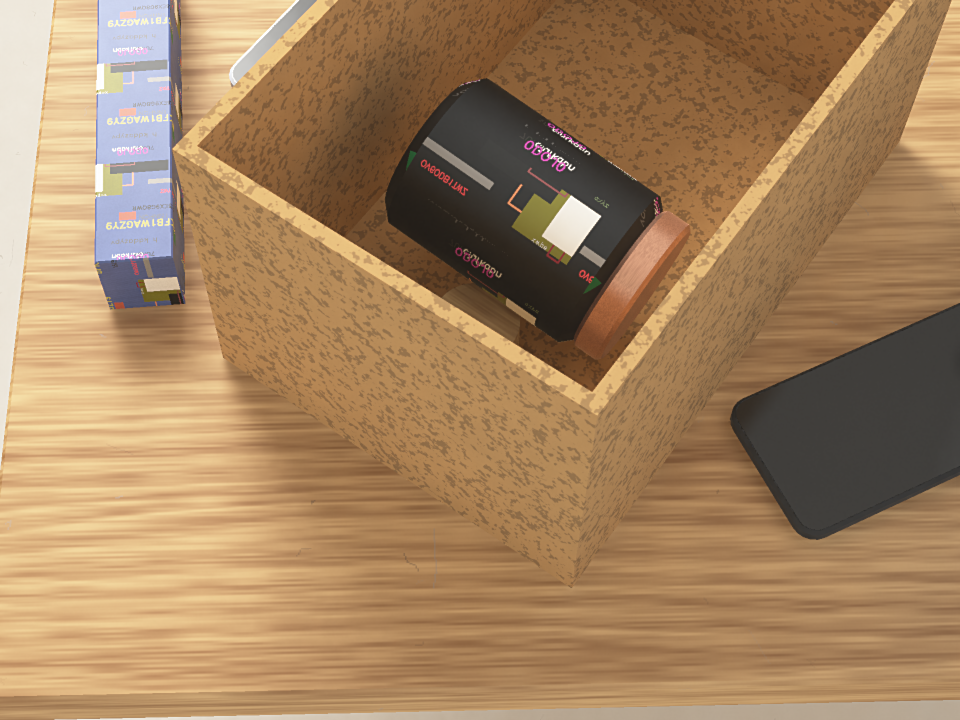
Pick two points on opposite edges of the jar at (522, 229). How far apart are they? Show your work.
True span ≈ 7.7 cm
Endpoints: (482, 288), (583, 144)
Apparent span = sqrt((583 - 482)^2 + (288 - 144)^2) = 176 px
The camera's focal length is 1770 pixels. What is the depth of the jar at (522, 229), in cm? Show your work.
Depth = focal length * true span / apparent span = 1770 * 7.7 / 176 = 77.4 cm
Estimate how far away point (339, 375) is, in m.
0.77
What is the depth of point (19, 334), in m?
0.85
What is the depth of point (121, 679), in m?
0.77
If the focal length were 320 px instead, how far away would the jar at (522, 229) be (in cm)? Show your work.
Depth = focal length * true span / apparent span = 320 * 7.7 / 176 = 14.0 cm
